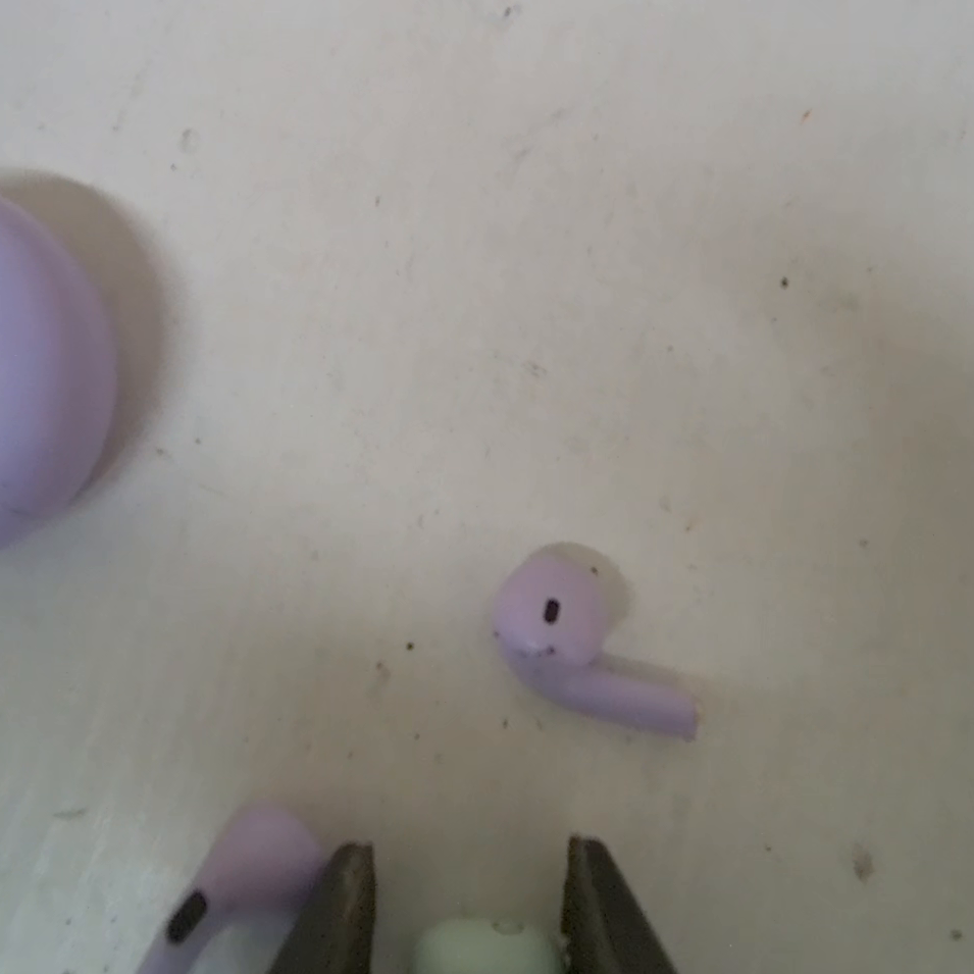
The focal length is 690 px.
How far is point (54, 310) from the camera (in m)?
0.088
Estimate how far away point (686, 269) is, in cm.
10.6
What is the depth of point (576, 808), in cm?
9.9
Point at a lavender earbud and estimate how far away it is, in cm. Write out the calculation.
Location: (550, 609)
Edge pixels: (513, 573), (638, 728)
Size in the image = √((638 − 513)² + (728 − 573)²) = 199 px
Actual size ≈ 2.7 cm
Depth = focal length × actual size ÷ size in the image = 690 × 2.7 ÷ 199 = 9.4 cm
